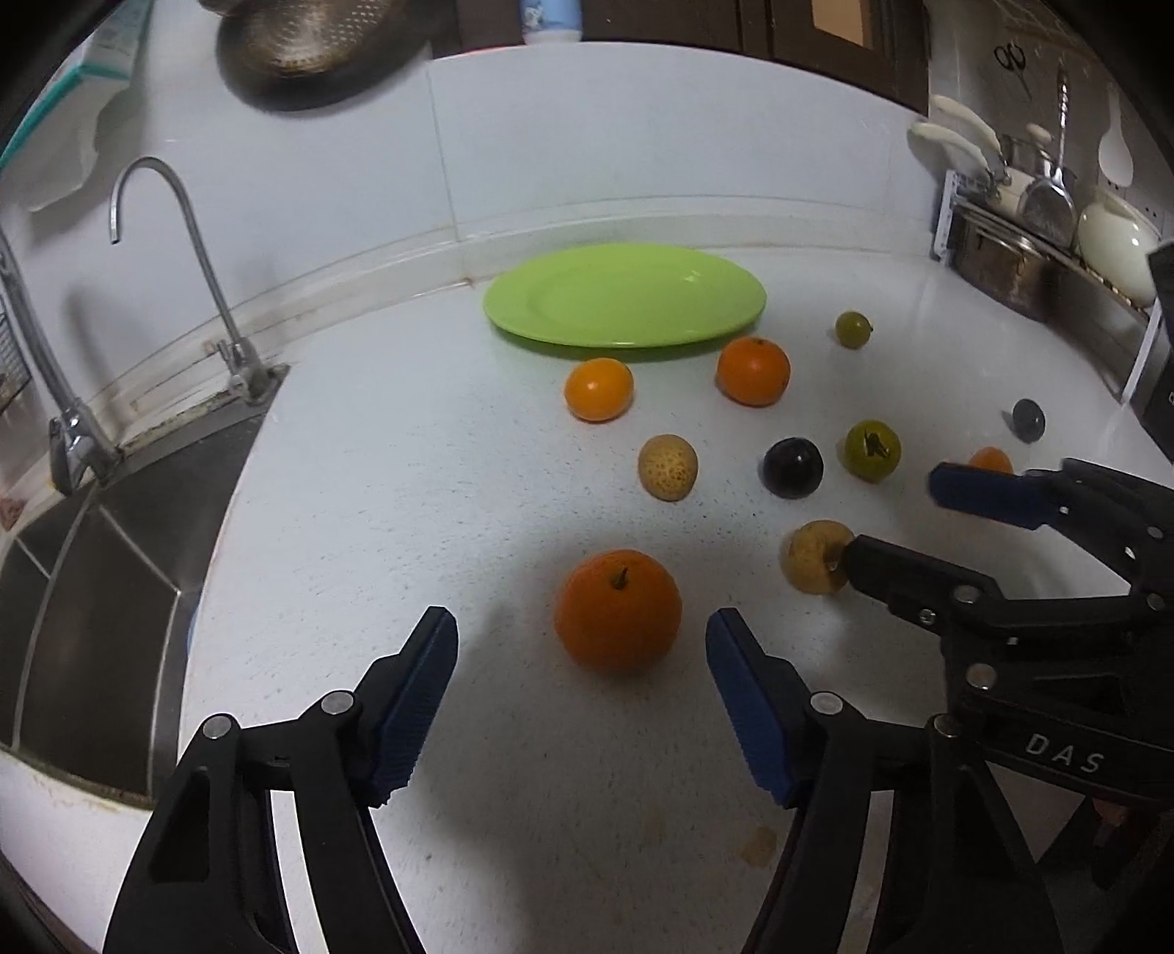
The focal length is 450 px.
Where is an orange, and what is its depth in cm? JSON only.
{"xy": [617, 610], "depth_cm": 12.3}
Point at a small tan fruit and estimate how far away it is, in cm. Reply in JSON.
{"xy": [666, 465], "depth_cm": 17.9}
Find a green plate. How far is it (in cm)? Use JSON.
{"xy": [588, 296], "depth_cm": 34.0}
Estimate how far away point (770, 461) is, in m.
0.182
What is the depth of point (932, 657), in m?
0.126
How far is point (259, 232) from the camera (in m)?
0.306
